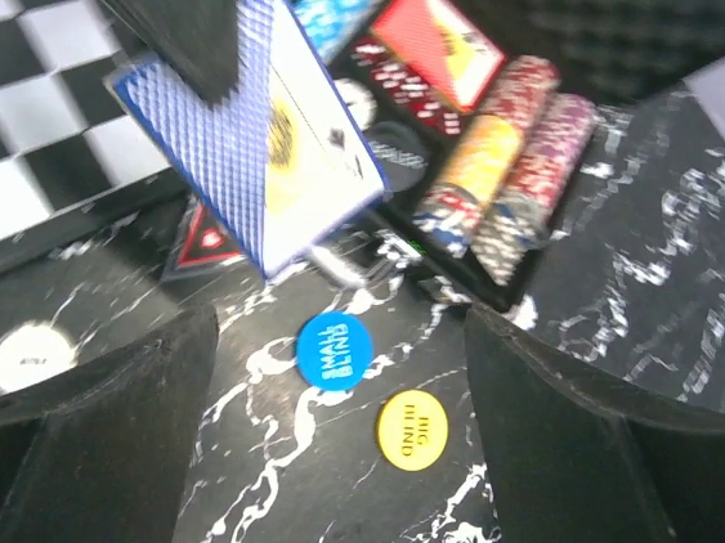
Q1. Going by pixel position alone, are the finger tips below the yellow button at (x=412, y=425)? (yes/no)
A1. No.

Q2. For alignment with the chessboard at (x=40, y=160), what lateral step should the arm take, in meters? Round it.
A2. About 0.16 meters left, I think.

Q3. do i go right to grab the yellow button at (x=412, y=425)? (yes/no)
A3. Yes.

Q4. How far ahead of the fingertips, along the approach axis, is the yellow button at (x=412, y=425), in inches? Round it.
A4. The yellow button at (x=412, y=425): 2 inches.

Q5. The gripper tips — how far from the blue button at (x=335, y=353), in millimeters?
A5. Roughly 175 millimeters.

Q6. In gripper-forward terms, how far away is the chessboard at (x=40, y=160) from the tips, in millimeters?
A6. Approximately 122 millimeters.

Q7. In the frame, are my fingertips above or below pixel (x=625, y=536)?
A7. The fingertips appear above pixel (x=625, y=536) in the frame.

